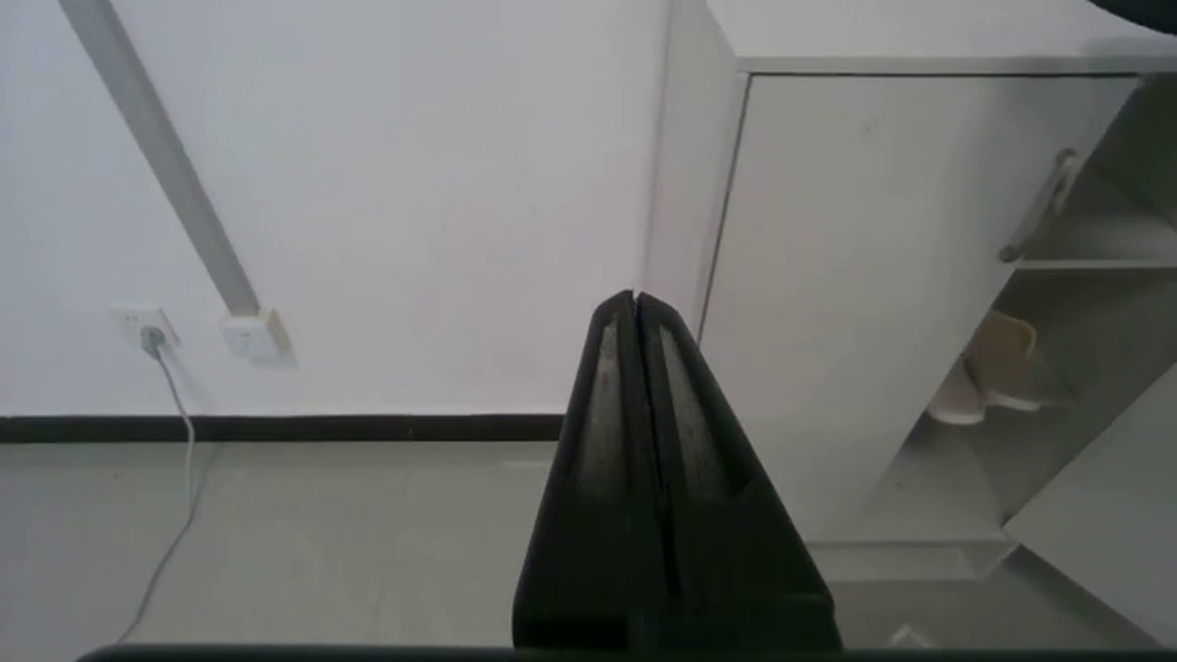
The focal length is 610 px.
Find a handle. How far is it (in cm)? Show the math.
Location: (1049, 205)
Edges: (1014, 260), (1076, 153)
Apparent size = √((1076 − 1014)² + (260 − 153)²) = 124 px
Actual size ≈ 7.8 cm
Distance = focal length × actual size / apparent size = 610 × 7.8 / 124 = 38.4 cm
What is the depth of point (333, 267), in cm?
76.9
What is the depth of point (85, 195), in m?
0.70
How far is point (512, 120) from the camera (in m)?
0.64
